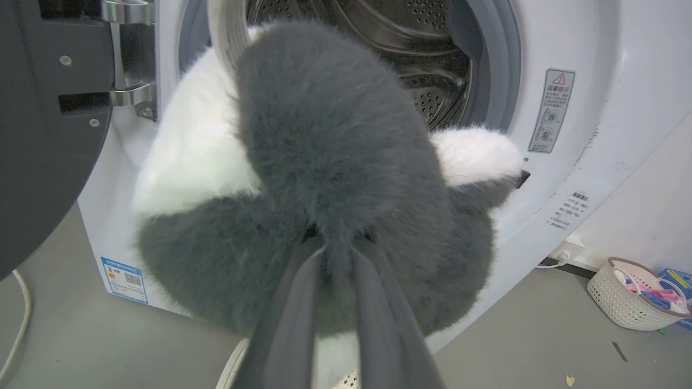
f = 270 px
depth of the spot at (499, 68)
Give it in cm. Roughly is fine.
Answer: 23 centimetres
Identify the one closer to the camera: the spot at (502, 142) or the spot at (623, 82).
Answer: The spot at (502, 142)
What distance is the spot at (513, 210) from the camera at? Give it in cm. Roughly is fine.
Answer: 30 centimetres
